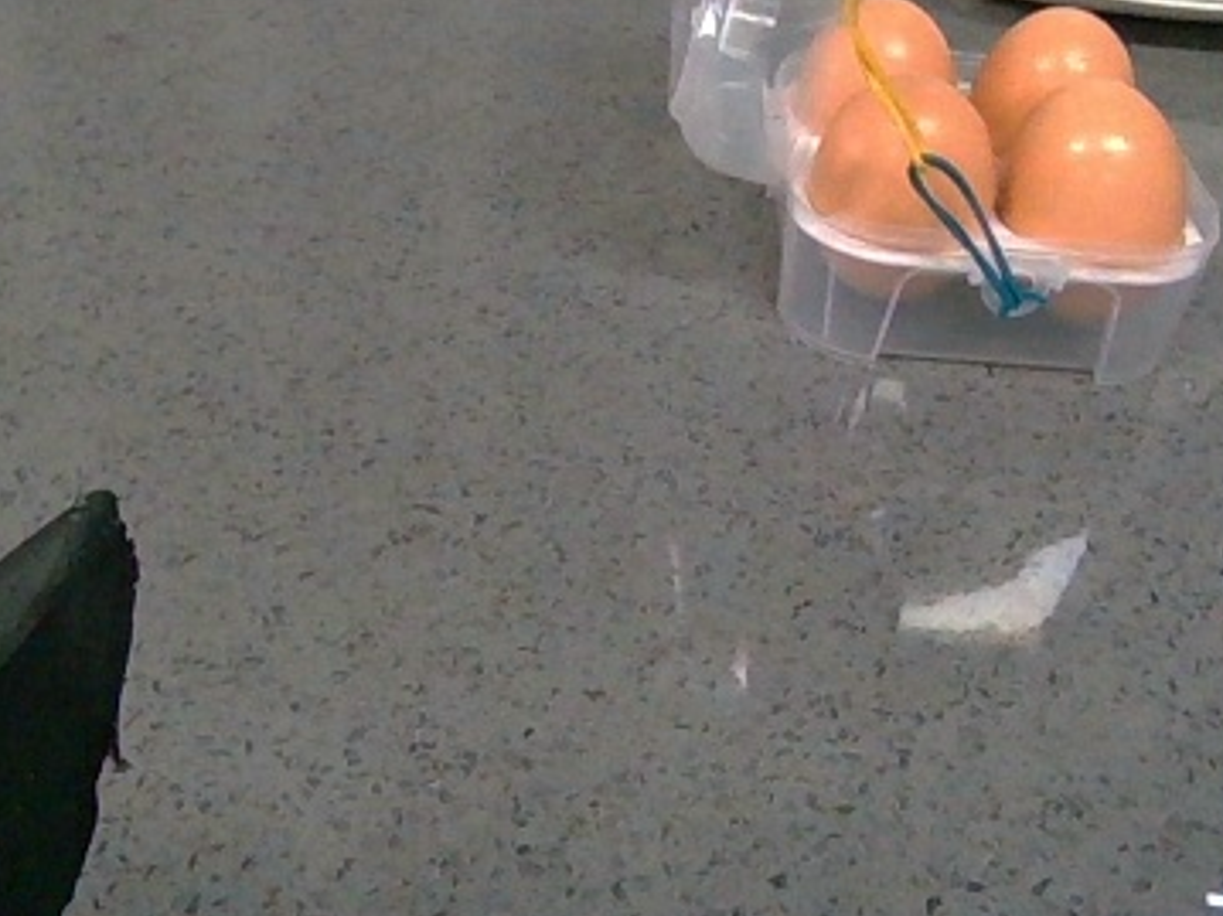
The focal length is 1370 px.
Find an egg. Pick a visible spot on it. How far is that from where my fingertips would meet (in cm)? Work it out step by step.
Where the fingertips would meet: pixel (683, 546), depth ~ 10.2 cm
Egg: pixel (1091, 185), depth ~ 30.7 cm
Ahead = object depth - fingertip depth = 30.7 - 10.2 = 20.5 cm
Right of the fingertips ~ 11.0 cm
Down from the fingertips ~ -3.8 cm
Distance = sqrt(ahead**2 + right**2 + down**2) = sqrt(20.5**2 + 11.0**2 + (-3.8)**2) = 23.6 cm
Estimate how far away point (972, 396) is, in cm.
31.6
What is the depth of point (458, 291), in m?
0.344
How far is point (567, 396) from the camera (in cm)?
30.9
